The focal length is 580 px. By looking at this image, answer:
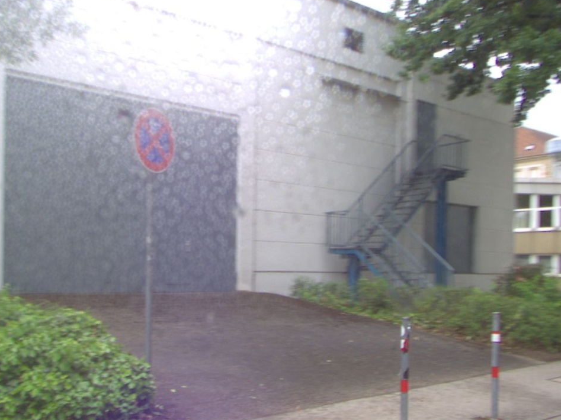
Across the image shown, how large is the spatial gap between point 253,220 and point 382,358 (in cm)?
692

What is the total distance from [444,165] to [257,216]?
802cm

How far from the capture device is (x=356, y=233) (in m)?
17.2

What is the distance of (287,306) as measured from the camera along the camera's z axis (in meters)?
12.2

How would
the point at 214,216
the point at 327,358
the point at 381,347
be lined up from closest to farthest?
the point at 327,358 → the point at 381,347 → the point at 214,216

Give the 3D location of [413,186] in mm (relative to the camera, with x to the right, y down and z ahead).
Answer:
(3964, -665, 18718)

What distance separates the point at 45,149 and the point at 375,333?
723 centimetres

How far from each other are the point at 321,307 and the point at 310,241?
12.9ft

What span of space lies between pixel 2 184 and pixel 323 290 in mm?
7507

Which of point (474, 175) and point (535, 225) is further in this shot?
point (535, 225)

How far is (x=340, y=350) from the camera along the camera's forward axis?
8.68 m

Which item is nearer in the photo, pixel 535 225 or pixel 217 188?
pixel 217 188

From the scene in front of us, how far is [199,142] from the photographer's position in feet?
45.9

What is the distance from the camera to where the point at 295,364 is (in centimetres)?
756

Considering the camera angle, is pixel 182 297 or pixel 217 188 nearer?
pixel 182 297

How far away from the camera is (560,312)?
11.0 m

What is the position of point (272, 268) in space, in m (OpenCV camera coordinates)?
(-0.22, 1.48, 15.29)

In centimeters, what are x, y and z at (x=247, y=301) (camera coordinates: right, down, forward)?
(-69, 185, 1216)

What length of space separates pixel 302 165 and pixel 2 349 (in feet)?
40.6

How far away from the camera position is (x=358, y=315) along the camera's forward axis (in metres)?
12.0

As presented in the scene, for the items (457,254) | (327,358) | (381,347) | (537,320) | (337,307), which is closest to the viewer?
(327,358)

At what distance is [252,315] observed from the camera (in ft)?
35.1

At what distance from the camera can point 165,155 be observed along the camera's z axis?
18.4 feet
